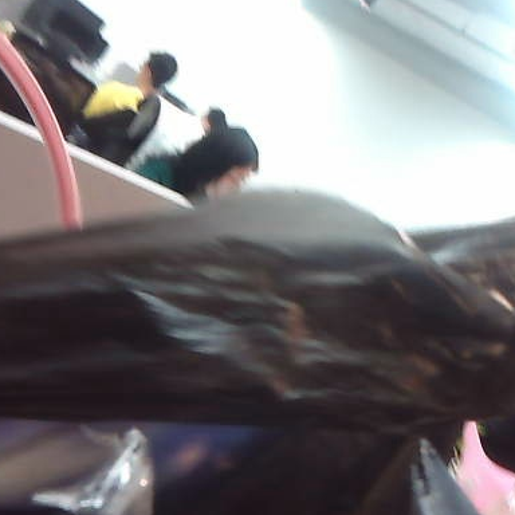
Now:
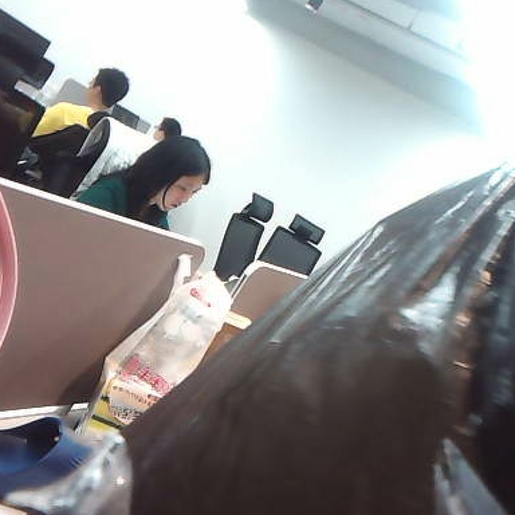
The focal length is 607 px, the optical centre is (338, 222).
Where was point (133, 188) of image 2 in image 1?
[181, 175]
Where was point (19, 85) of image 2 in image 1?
[74, 62]
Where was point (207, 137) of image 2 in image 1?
[250, 127]
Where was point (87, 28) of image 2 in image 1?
[143, 12]
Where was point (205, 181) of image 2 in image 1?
[254, 170]
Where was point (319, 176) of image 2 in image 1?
[360, 174]
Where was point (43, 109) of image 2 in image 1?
[95, 88]
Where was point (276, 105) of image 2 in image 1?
[322, 100]
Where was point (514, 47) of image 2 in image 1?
out of view
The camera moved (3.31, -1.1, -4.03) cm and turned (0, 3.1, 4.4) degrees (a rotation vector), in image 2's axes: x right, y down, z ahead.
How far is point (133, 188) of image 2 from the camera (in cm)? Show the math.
In image 1: (181, 175)
Lens distortion: small
With the camera's turn undone = (181, 175) rotated by (0, -3.1, -4.4) degrees = (142, 188)
Parallax in x = 142 - 133 = 9 px, too small to triangulate
Depth: about 201.3 cm
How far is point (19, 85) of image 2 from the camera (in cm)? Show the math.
In image 1: (74, 62)
Lens distortion: small
With the camera's turn undone = (74, 62) rotated by (0, -3.1, -4.4) degrees = (22, 80)
Parallax in y = 80 - 85 = -5 px, too small to triangulate
Depth: about 302.6 cm
